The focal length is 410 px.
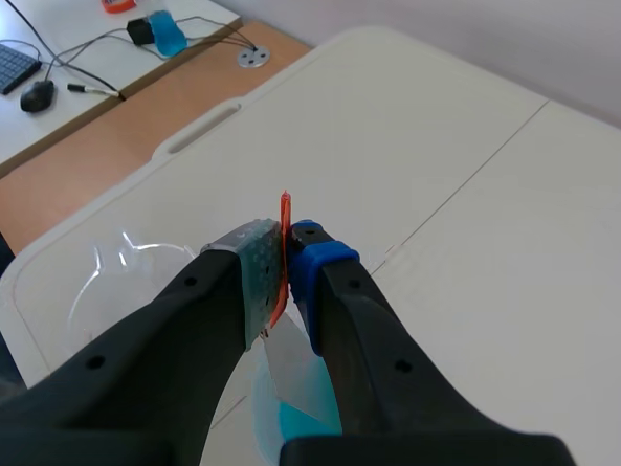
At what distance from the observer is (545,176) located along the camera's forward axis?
0.38m

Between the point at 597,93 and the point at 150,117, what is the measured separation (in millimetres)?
780

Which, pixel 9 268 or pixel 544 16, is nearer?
pixel 9 268

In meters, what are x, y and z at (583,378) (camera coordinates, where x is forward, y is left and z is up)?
(0.284, -0.195, -0.104)

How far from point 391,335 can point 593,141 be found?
42.3 cm

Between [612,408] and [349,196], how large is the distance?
0.26 meters

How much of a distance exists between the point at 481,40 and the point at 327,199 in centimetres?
39.1

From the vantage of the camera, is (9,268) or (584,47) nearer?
(9,268)

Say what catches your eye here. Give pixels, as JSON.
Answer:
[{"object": "handle", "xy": [285, 211]}]

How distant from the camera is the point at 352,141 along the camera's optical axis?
17.04 inches

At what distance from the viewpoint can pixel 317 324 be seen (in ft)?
0.35

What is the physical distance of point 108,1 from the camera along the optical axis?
1097 mm

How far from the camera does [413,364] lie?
0.07 meters

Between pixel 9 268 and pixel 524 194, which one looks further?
pixel 9 268

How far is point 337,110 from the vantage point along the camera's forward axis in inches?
18.15

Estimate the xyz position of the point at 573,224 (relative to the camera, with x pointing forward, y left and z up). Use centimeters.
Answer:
(34.6, -22.9, 0.7)

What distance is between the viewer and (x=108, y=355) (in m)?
0.07

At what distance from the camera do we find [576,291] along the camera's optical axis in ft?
1.04
